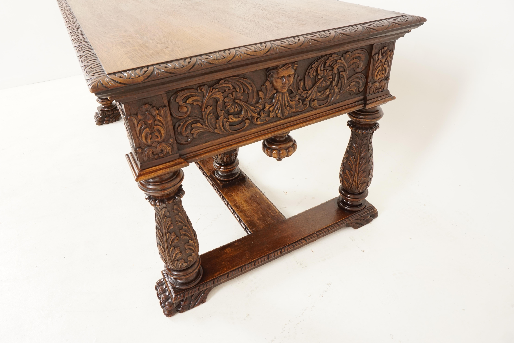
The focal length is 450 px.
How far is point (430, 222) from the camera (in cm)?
153.2
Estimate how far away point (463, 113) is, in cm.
164.8
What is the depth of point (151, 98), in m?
0.94
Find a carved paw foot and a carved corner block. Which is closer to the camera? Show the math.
Carved paw foot: at (180, 304), depth ≈ 126.5 cm
Carved corner block: at (150, 131), depth ≈ 96.8 cm
Compare the depths: 96.8 < 126.5
Closer: carved corner block
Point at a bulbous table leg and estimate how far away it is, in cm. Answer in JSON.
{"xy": [173, 241], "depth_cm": 116.5}
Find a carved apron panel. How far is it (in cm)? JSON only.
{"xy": [266, 95], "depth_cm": 106.9}
